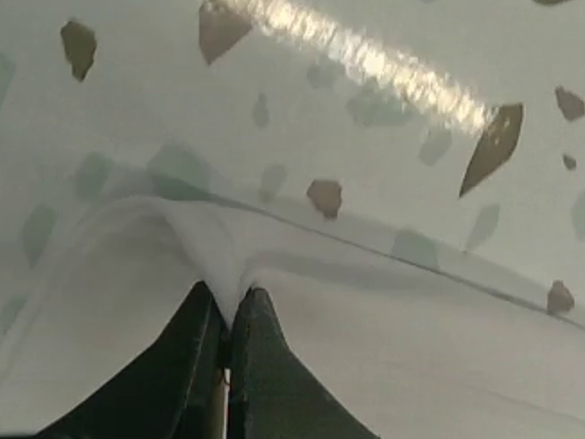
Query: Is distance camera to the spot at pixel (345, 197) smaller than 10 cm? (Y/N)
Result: N.
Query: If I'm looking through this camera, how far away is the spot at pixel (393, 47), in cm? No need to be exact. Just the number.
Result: 16
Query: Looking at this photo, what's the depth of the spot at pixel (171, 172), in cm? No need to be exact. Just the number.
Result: 16
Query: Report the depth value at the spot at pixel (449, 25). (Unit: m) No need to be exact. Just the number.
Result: 0.17
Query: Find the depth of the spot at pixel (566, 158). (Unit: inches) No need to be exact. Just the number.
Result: 7
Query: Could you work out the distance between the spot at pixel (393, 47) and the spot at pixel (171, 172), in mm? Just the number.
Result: 60
